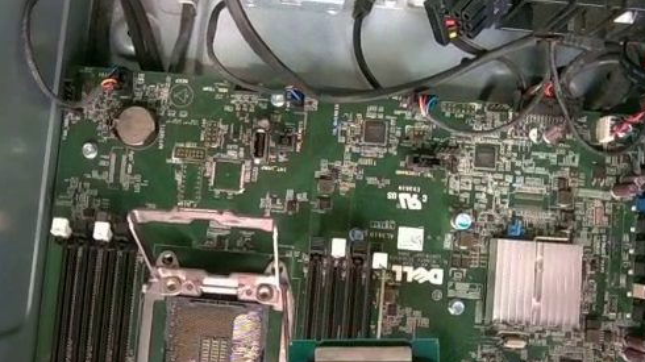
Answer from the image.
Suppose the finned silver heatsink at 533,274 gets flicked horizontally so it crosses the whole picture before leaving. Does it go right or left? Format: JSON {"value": "left"}
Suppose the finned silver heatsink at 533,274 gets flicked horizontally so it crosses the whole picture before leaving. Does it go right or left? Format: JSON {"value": "left"}
